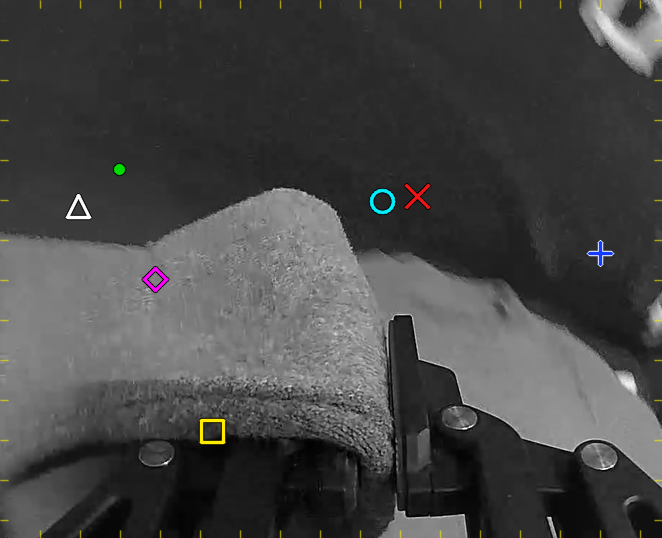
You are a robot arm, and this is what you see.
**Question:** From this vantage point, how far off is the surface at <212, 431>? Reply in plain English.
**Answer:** It's 77 millimeters away.

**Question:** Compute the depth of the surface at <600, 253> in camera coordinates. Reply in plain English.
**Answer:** The depth is 317 millimeters.

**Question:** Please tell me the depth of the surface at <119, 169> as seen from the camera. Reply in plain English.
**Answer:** The surface at <119, 169> sits about 247 millimeters away.

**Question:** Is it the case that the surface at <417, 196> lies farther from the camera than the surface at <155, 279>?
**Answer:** Yes

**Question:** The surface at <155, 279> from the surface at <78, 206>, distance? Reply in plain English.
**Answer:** Around 166 millimeters, point to point.

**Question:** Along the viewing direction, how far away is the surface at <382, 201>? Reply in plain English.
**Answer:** Close to 271 millimeters.

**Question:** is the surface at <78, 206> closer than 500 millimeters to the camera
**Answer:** Yes

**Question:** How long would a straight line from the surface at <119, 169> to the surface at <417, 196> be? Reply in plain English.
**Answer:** Approximately 186 millimeters.

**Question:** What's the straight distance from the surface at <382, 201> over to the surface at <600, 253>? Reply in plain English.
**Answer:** I get 197 millimeters.

